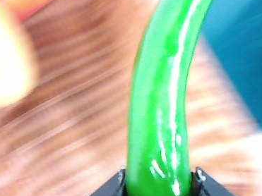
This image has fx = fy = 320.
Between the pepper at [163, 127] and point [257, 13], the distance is 27.1cm.
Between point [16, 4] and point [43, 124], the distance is 9.8cm.
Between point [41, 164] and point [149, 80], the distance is 18.7cm.
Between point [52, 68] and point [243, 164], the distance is 18.3cm.
